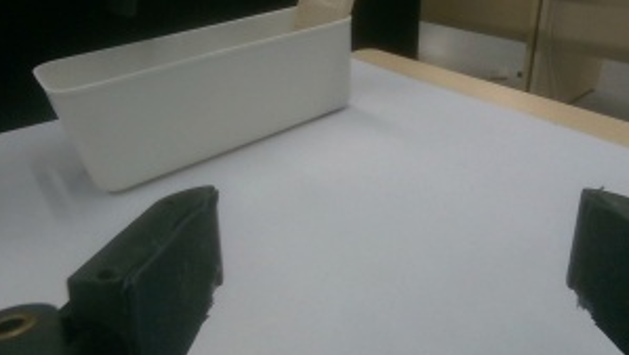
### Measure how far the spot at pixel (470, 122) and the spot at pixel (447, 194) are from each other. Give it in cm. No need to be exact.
Looks like 13 cm.

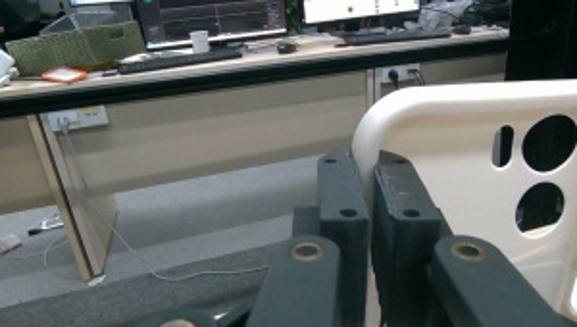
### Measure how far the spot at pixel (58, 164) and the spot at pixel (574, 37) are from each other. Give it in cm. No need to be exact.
Looks like 169 cm.

